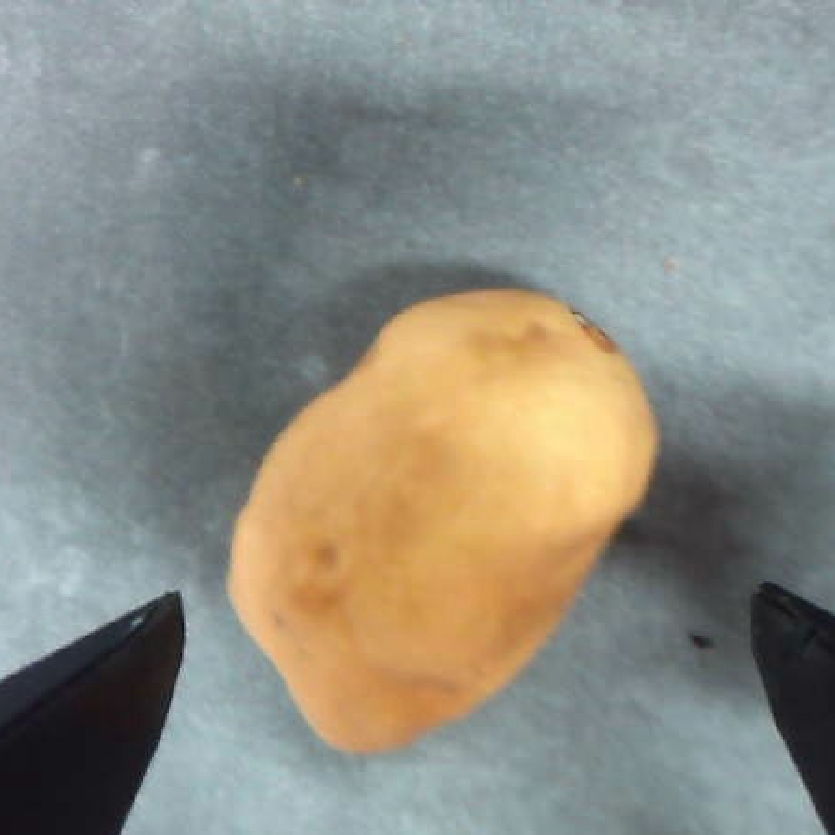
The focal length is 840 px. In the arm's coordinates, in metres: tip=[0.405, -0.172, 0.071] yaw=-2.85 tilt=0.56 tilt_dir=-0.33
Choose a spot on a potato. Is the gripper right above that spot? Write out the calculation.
Potato: at (442, 511)
Spot straight below the gripper: (491, 606)
Gap right in the picture ≈ -0.008 m
Gap up in the picture ≈ 0.016 m
Picture right, in the arm's axes = (cos(yaw), sin(yaw)) = (cos(-2.85), sin(-2.85)) = (-0.958, -0.287)
Picture up, in the arm's axes = (-sin(yaw), cos(yaw)) = (0.287, -0.958)
Move = gap right · picture right + gap up · picture up = -0.008 · (-0.958, -0.287) + 0.016 · (0.287, -0.958) = (0.012, -0.013) m
Target = tip + move = (0.405, -0.172) + (0.012, -0.013) = (0.417, -0.185) m
Distance to move = √(0.012² + (-0.013)²) = 0.018 m
Lined up (within 0.02 m)? 0.018 < 0.02, so yes
